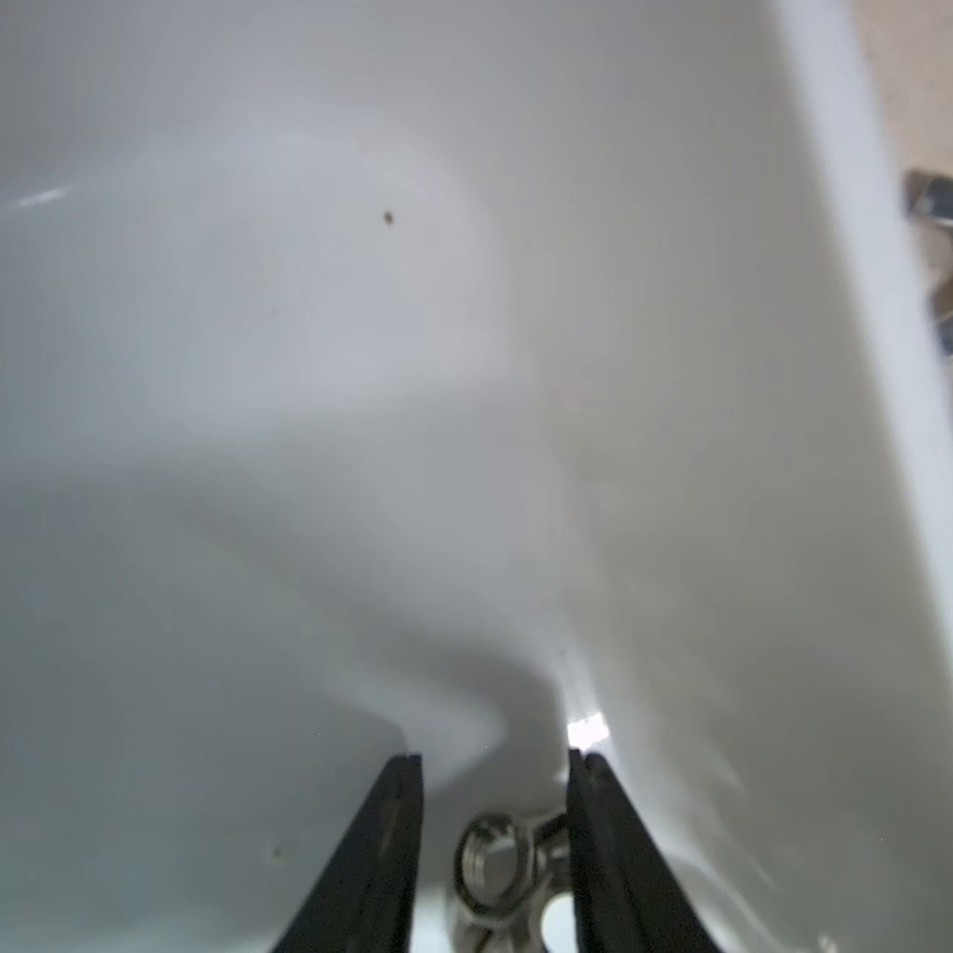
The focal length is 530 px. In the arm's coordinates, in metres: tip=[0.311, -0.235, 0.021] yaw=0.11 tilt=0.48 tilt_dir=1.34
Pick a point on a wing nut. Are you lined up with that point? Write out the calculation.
Wing nut: pixel (499, 870)
Where the gripper would land: (505, 767)
Gap right in the picture ≈ -0.003 m
Gap up in the picture ≈ -0.014 m
Picture right, in the arm's axes = (cos(yaw), sin(yaw)) = (cos(0.11), sin(0.11)) = (0.994, 0.110)
Picture up, in the arm's axes = (-sin(yaw), cos(yaw)) = (-0.110, 0.994)
Move = gap right × picture right + gap up × picture up = -0.003 × (0.994, 0.110) + (-0.014) × (-0.110, 0.994) = (-0.001, -0.014) m
New position = tip + move = (0.311, -0.235) + (-0.001, -0.014) = (0.310, -0.249) m
Length of the move = √((-0.001)² + (-0.014)²) = 0.014 m
Lined up (within 0.02 m)? 0.014 < 0.02, so yes
